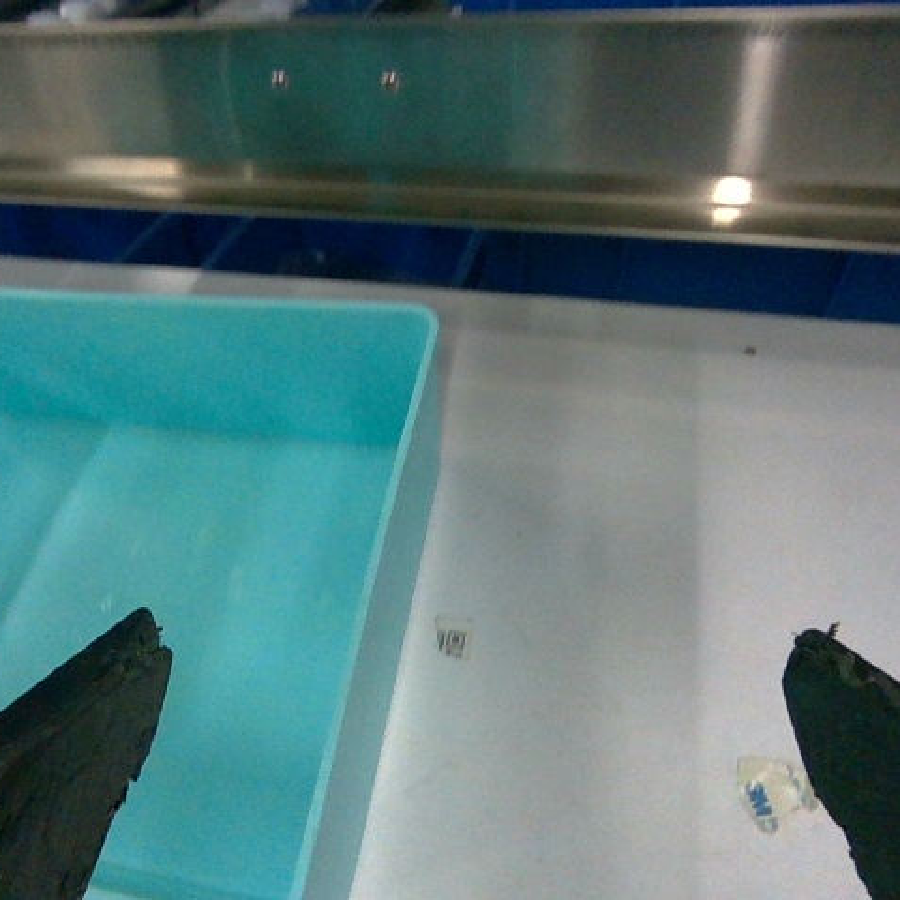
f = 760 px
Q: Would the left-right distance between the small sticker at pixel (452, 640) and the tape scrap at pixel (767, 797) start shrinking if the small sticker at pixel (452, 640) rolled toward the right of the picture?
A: Yes.
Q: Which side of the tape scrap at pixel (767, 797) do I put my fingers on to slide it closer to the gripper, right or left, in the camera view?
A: Right.
